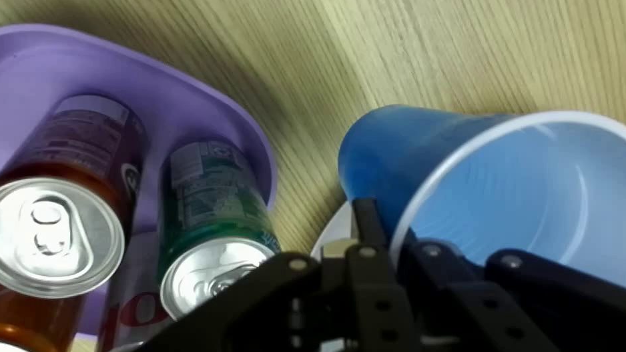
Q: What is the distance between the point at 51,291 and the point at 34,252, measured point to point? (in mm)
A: 19 mm
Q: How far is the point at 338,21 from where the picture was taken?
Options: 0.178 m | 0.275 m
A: 0.275 m
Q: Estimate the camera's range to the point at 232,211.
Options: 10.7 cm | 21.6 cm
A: 21.6 cm
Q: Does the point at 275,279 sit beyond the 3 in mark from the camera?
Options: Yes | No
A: Yes
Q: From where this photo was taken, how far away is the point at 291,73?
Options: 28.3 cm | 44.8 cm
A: 28.3 cm
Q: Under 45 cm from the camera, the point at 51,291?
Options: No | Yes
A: Yes
